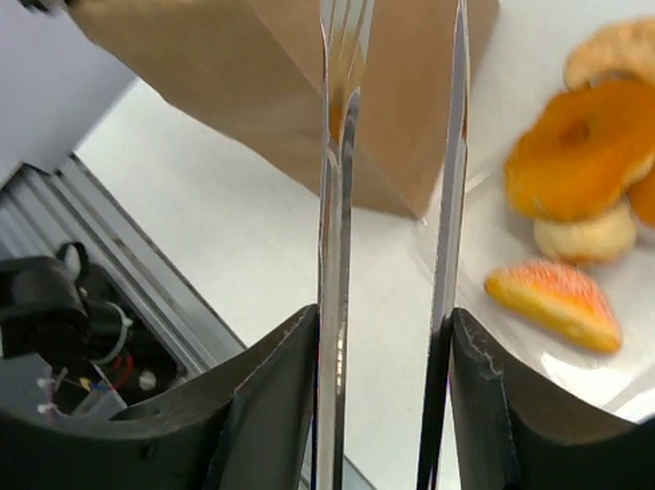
Prompt: Regarding the picture, is the orange doughnut down or up from the cream roll?
Response: up

Prompt: To get the orange doughnut to the horizontal middle of the wrist-camera image, which way does it need to be moved sideways?
Response: left

Prompt: Compared to the pink-orange wedge, is the orange doughnut down or up on screen?
Response: up

Prompt: If the cream roll stays put, does the gripper need to shift left to align with it?
Response: No.

Prompt: In the picture, do the jaws of the gripper sit to the left or to the right of the pink-orange wedge?
Response: left

Prompt: If the gripper moves 0.082 m straight forward, do its fingertips undershoot the position level with the pink-orange wedge?
Response: Yes.

